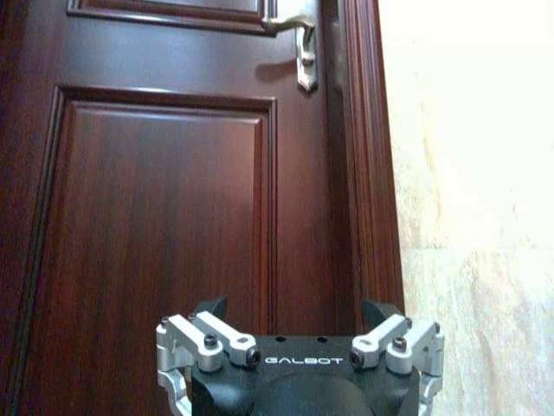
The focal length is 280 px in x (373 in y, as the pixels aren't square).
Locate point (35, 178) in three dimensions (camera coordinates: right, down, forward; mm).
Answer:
(-466, -44, 523)

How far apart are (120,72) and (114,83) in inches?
0.91

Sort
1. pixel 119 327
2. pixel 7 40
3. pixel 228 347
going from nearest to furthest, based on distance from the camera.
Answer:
pixel 228 347
pixel 119 327
pixel 7 40

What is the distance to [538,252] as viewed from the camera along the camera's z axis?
513 millimetres

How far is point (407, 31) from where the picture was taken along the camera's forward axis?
58.4cm

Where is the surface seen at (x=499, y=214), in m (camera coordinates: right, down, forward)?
(0.409, 0.007, 0.522)

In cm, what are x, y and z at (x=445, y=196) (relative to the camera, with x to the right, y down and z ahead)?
(30.4, -1.9, 51.9)

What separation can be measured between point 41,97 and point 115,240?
270 millimetres

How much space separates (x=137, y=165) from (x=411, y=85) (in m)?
0.563

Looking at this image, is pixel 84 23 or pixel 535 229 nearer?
pixel 535 229

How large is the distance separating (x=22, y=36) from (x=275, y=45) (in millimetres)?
526

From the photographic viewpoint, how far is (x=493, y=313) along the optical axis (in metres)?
0.485

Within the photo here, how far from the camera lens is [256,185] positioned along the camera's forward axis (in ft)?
1.909

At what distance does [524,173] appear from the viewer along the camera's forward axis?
1.781ft

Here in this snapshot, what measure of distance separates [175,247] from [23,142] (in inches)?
12.91

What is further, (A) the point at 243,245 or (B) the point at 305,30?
(B) the point at 305,30

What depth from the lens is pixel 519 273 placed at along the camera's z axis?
0.502 meters

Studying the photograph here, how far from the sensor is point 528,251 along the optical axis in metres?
0.512

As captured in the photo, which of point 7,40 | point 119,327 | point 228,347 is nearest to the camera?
point 228,347

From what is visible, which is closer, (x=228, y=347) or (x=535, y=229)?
(x=228, y=347)

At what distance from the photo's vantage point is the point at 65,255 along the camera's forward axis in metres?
0.510

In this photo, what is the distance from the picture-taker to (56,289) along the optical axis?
1.631 feet

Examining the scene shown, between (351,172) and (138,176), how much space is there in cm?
41.6
